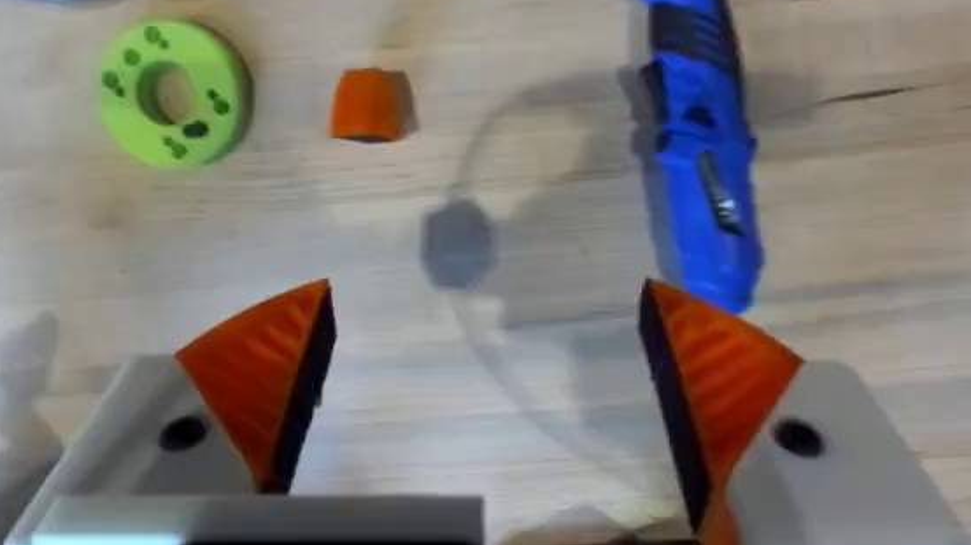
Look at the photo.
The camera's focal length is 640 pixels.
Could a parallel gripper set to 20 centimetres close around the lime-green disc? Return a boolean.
true

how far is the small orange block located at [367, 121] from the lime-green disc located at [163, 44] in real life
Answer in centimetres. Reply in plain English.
I'd say 15.8 centimetres.

